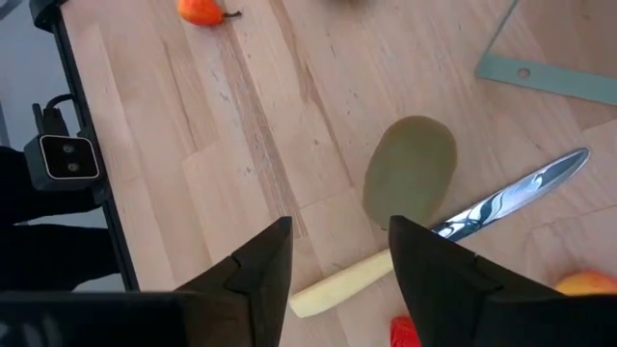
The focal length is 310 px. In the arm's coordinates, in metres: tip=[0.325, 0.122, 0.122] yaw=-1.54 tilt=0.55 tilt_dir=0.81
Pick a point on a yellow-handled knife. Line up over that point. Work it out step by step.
Yellow-handled knife: at (453, 228)
Where the gripper would land: (382, 210)
Gap right in the picture ≈ 0.040 m
Gap up in the picture ≈ -0.014 m
Picture right, in the arm's axes = (cos(yaw), sin(yaw)) = (cos(-1.54), sin(-1.54)) = (0.031, -1.000)
Picture up, in the arm's axes = (-sin(yaw), cos(yaw)) = (1.000, 0.031)
Move = gap right × picture right + gap up × picture up = 0.040 × (0.031, -1.000) + (-0.014) × (1.000, 0.031) = (-0.013, -0.040) m
Goal = tip + move = (0.325, 0.122) + (-0.013, -0.040) = (0.312, 0.082) m
Length of the move = √((-0.013)² + (-0.040)²) = 0.042 m
Lined up to begin with (within 0.02 m)? 0.042 ≥ 0.02, so no
